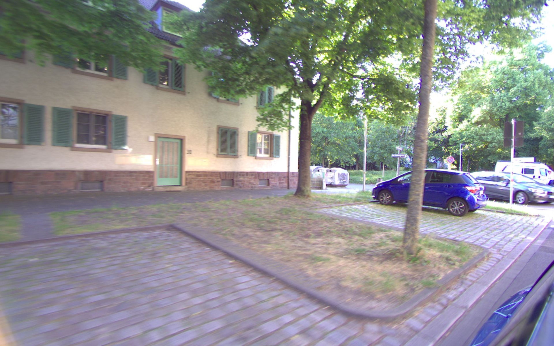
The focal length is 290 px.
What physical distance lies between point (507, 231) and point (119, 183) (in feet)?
42.7

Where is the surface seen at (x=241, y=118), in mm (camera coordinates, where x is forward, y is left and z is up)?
(15695, 1763, 2695)

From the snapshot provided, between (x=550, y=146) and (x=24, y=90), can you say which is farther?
(x=550, y=146)

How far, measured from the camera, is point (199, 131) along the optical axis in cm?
1407

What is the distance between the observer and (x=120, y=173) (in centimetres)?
1172

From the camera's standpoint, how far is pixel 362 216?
8537 mm

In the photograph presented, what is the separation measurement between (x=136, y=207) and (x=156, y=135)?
527 cm

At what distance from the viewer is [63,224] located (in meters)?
5.66

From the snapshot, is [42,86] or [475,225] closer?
[475,225]

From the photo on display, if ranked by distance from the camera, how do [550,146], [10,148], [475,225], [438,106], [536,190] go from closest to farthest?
1. [475,225]
2. [10,148]
3. [536,190]
4. [550,146]
5. [438,106]

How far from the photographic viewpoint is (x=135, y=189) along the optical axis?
1210 centimetres

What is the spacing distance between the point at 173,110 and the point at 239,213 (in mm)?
7569

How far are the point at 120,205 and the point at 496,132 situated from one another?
38580 millimetres

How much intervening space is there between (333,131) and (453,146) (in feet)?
57.5

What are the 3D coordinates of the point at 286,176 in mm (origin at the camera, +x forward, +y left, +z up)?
(17987, -835, -380)

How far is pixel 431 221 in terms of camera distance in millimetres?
8046

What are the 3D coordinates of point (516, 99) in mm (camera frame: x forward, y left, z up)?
(32221, -27314, 7573)

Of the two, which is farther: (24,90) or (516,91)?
(516,91)

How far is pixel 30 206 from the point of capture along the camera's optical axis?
24.9 feet

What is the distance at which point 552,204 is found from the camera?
531 inches

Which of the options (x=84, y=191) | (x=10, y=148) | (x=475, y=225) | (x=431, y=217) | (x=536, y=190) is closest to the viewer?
(x=475, y=225)

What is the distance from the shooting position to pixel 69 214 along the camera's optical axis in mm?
6876

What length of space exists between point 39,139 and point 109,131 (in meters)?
2.23
